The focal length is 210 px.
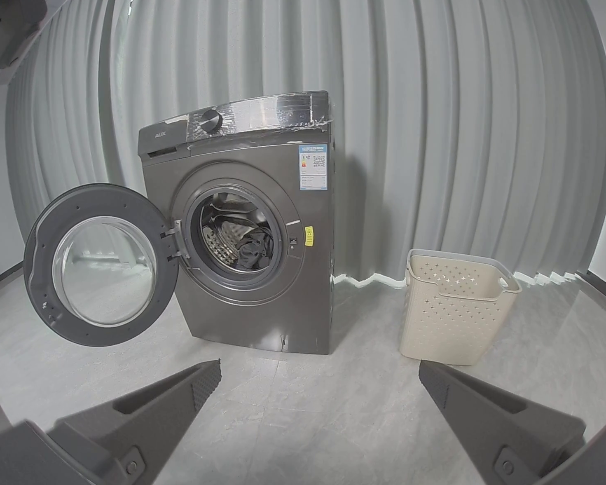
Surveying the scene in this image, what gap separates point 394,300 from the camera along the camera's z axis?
3.415ft

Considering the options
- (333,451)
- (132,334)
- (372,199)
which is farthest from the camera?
(372,199)

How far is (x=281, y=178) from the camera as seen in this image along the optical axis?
1.728 ft

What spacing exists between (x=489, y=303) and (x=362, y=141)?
863 millimetres

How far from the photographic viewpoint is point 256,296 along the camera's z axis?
2.220 feet

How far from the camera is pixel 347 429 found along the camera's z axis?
1.535 ft

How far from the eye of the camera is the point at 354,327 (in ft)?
2.885

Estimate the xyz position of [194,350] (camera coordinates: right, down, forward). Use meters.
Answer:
(-0.460, 0.443, 0.781)

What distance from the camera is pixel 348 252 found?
119.6 centimetres

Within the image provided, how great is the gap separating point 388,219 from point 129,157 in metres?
1.643

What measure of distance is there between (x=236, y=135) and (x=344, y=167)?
2.156 ft

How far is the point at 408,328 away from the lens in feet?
2.120

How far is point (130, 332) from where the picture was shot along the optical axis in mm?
518

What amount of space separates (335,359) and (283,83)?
1216 millimetres

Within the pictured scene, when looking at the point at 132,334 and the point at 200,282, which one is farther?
the point at 200,282

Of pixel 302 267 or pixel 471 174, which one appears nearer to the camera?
pixel 302 267

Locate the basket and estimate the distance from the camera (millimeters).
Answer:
(454, 311), 552 millimeters

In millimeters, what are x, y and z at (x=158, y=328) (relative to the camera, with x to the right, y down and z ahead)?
(-718, 412, 897)
